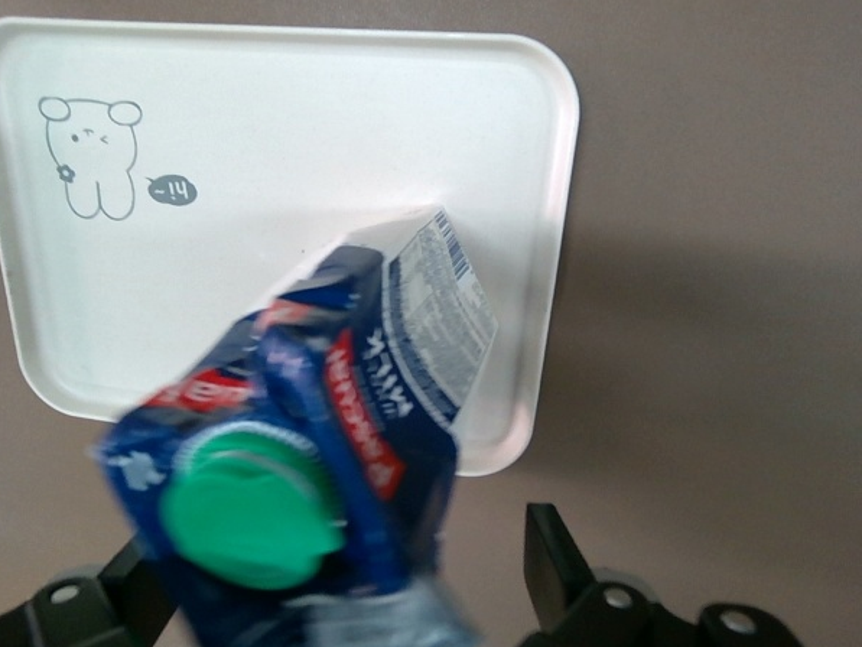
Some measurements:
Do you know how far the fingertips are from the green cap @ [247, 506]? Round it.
3in
